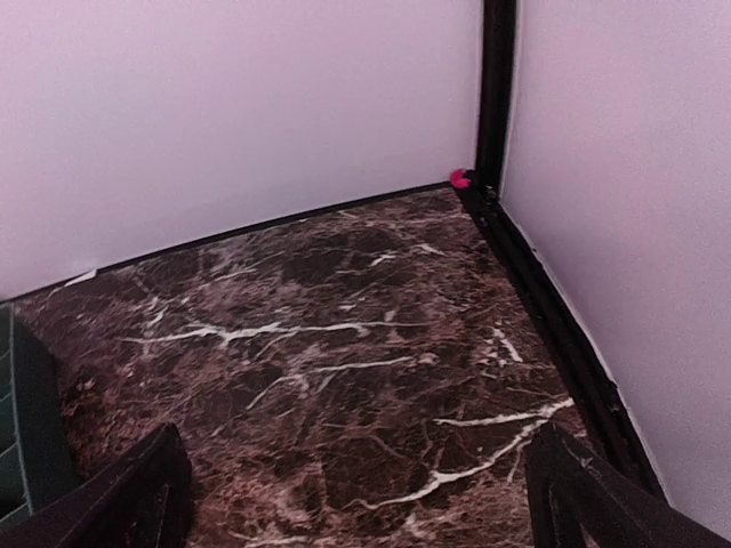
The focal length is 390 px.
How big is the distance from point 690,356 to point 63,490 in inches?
20.29

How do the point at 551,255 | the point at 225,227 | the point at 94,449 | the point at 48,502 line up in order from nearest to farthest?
1. the point at 48,502
2. the point at 94,449
3. the point at 551,255
4. the point at 225,227

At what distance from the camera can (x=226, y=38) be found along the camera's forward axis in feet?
1.051

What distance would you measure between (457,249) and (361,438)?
0.217 m

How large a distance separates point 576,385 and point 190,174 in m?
0.457

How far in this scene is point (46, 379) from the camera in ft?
1.049

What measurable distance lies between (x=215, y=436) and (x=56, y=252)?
37.6 cm

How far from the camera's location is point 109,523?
53mm

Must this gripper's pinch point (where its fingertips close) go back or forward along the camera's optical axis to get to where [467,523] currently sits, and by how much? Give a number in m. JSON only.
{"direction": "forward", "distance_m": 0.137}

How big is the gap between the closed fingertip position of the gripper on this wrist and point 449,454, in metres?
0.205

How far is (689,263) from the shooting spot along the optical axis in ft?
0.686

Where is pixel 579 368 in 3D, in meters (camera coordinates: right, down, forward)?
(0.197, 0.083, 0.298)

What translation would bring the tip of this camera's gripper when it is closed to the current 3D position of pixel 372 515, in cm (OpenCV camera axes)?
(1.2, 12.2, 15.1)

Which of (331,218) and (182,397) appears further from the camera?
(331,218)

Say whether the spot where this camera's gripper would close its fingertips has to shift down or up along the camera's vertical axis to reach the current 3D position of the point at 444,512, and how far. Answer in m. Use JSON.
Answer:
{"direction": "down", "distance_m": 0.118}

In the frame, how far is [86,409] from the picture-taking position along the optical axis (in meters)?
0.321

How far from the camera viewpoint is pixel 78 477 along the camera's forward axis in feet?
0.889

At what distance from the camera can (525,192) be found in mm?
441

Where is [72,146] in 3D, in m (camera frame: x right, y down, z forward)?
(-0.321, -0.144, 0.349)

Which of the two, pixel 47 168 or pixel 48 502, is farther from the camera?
pixel 47 168

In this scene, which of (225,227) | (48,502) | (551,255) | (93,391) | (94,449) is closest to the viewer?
(48,502)

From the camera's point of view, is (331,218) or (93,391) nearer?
(93,391)

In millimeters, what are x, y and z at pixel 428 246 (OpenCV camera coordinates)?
(78, -29, 408)

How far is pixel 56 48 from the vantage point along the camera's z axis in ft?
0.880

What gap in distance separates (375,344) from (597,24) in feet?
1.100

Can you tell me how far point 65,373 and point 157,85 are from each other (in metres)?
0.333

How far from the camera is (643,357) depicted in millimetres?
270
